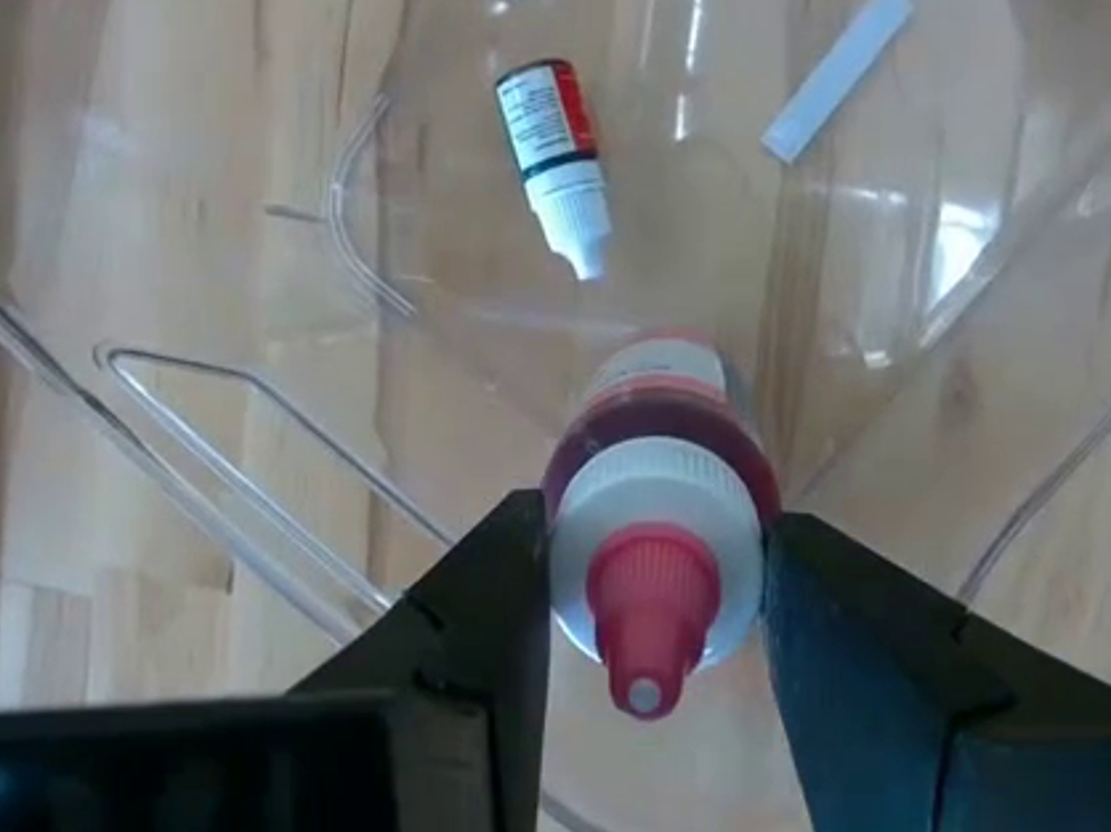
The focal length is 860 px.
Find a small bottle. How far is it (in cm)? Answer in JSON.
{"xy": [543, 104], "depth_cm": 18.8}
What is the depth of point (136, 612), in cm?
24.3
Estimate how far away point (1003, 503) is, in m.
0.200
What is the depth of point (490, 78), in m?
0.213
